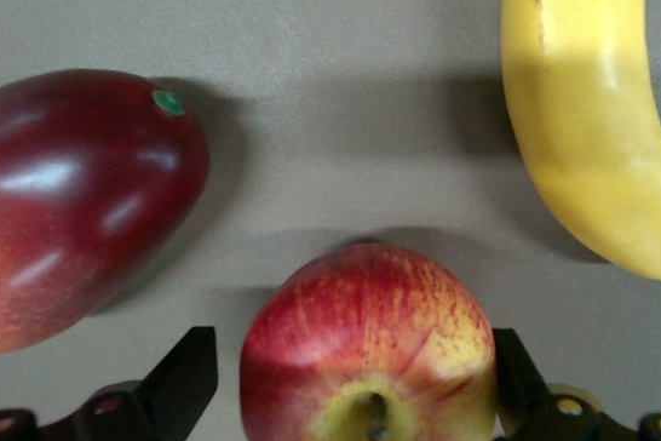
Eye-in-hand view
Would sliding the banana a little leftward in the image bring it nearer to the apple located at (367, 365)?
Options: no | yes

yes

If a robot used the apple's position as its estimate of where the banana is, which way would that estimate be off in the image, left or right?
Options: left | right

left

